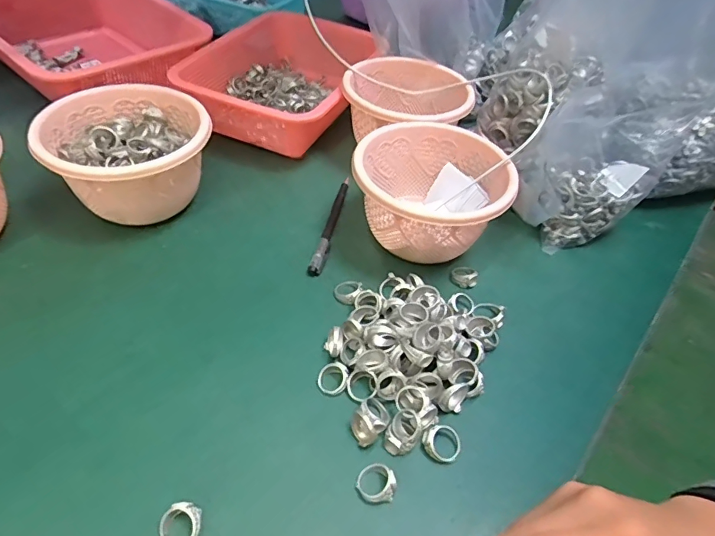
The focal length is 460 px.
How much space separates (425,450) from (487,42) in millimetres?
577

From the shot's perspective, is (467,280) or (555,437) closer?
(555,437)

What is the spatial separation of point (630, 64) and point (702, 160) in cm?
18.3

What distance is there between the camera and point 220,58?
740mm

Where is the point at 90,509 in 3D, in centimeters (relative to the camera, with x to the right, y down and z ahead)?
(-16.7, 15.2, 29.2)

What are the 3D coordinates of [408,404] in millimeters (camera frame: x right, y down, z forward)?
(39, 102, 346)

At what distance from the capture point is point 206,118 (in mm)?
447

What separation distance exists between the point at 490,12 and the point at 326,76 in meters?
0.245

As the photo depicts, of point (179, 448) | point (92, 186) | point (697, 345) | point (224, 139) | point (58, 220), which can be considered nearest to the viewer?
point (179, 448)

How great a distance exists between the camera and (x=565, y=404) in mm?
368

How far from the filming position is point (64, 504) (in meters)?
0.293

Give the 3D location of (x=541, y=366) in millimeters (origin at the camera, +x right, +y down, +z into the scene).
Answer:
(156, 83, 390)

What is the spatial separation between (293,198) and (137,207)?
159mm

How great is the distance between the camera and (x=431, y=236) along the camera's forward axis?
41.0 cm

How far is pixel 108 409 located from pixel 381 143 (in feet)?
1.085

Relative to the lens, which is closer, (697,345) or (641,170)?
(641,170)

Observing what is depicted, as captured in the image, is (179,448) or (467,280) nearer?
(179,448)

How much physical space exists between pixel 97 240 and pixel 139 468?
223 millimetres

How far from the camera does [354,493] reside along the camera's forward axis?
30.8 cm

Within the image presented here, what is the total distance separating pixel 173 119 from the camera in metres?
0.489

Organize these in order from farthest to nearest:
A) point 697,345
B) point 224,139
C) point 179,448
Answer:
point 697,345, point 224,139, point 179,448

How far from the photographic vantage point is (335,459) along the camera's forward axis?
321mm

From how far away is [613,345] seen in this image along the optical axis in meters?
0.412
